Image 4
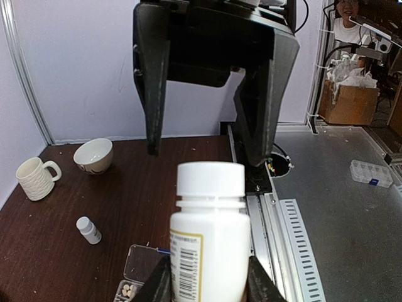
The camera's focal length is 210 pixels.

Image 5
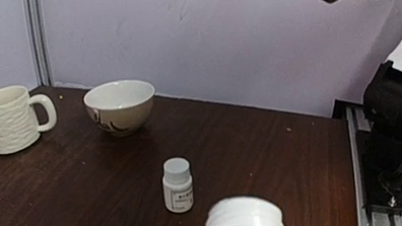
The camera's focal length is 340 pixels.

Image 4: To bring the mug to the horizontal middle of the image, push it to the right.
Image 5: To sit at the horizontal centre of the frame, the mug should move right.
